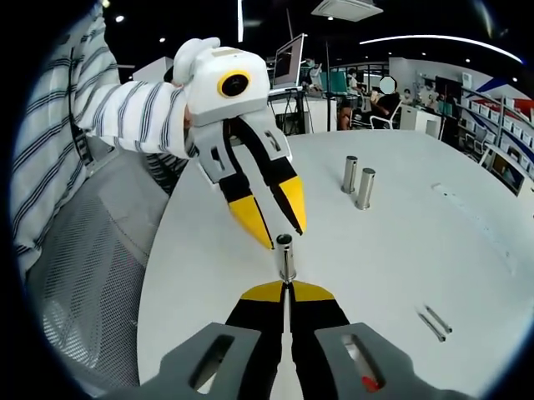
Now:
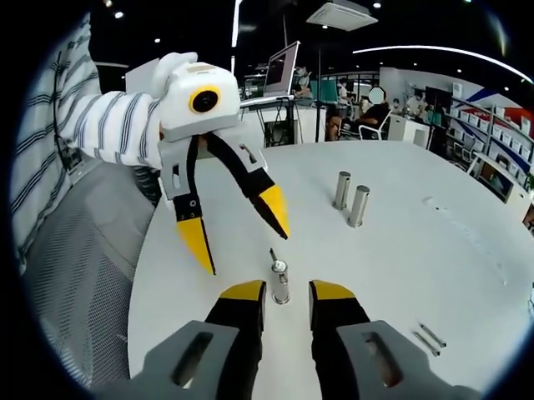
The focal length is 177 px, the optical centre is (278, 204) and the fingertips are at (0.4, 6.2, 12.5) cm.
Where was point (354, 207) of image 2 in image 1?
[361, 190]
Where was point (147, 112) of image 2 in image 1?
[169, 100]
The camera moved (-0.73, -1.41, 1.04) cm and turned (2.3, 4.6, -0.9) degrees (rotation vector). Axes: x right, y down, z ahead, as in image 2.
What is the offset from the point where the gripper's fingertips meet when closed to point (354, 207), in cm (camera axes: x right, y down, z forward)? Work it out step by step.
In image 1: (361, 190)
Lens distortion: too large to triangulate
Estimated depth ~ 24.9 cm
Right of the camera ~ 11.3 cm
Down from the camera ~ 0.6 cm
From the fingertips = (right, down, depth) - fingertips = (11.3, 0.6, 24.9) - (0.4, 6.2, 12.5) = (10.9, -5.6, 12.4) cm
Is that point where the fingertips would close? no
